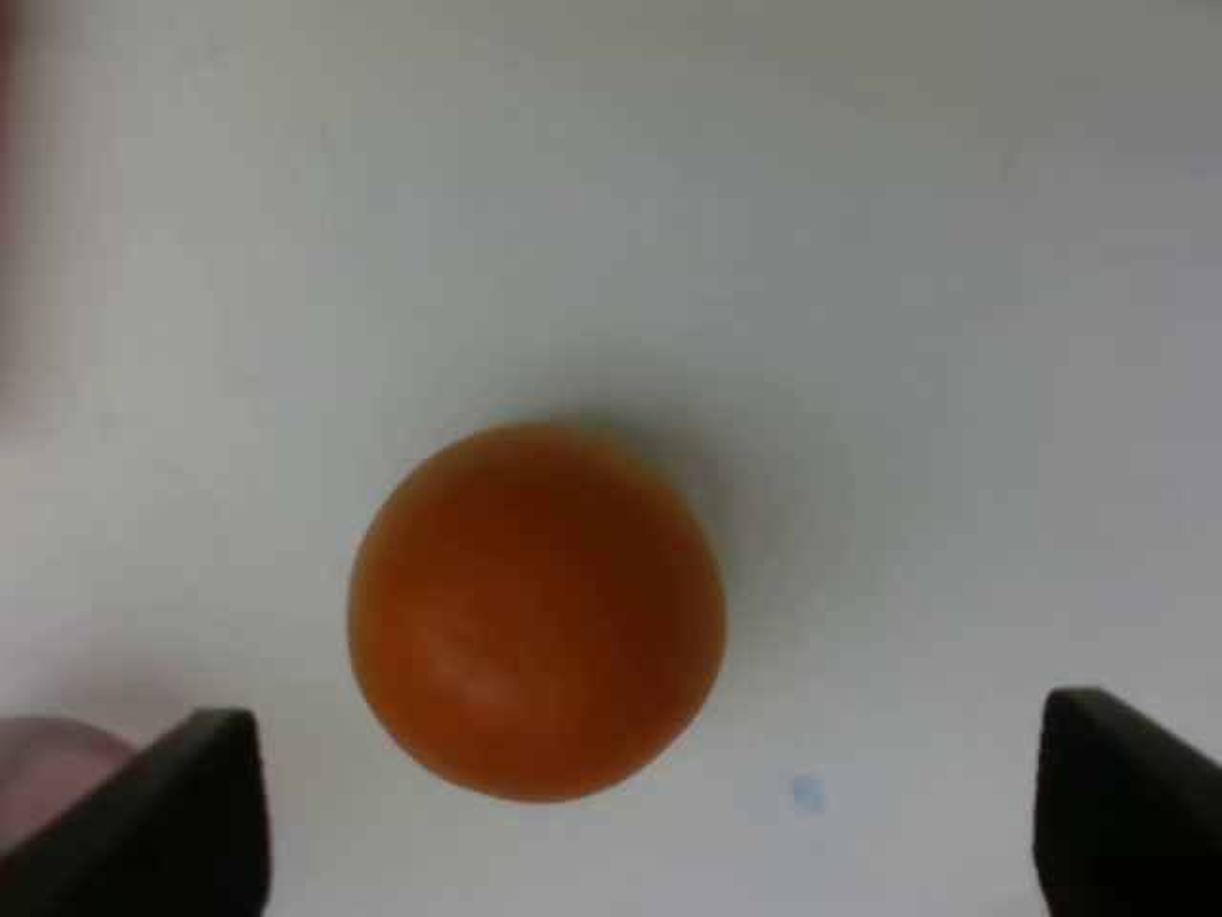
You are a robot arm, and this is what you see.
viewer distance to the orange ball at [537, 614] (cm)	17.5
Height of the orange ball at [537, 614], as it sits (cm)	5.4
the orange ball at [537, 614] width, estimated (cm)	6.2
